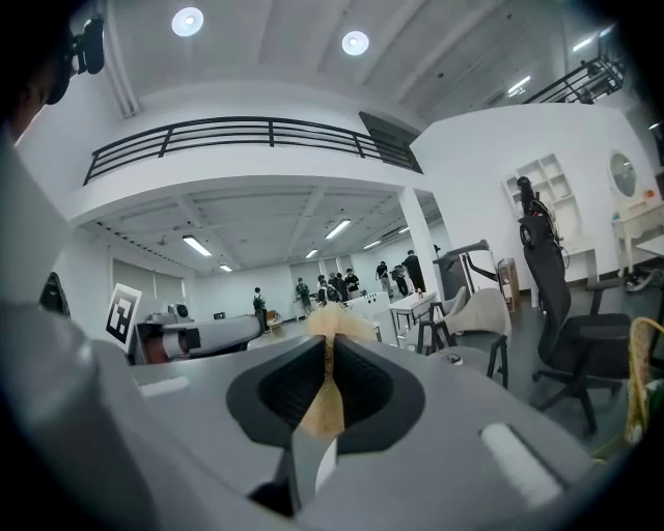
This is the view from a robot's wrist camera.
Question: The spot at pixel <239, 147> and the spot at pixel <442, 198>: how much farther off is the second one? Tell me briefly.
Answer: Roughly 1.33 meters.

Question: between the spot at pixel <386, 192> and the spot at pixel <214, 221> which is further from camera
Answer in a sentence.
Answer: The farther one is the spot at pixel <386, 192>.

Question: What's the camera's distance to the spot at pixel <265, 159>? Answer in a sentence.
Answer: The depth is 1.56 meters.

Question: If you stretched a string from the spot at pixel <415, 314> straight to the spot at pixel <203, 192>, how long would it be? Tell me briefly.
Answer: approx 3.45 meters

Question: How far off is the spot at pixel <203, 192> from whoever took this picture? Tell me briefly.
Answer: 1.72 meters or so.

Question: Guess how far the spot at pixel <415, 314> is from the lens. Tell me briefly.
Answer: Roughly 2.01 meters from the viewpoint.

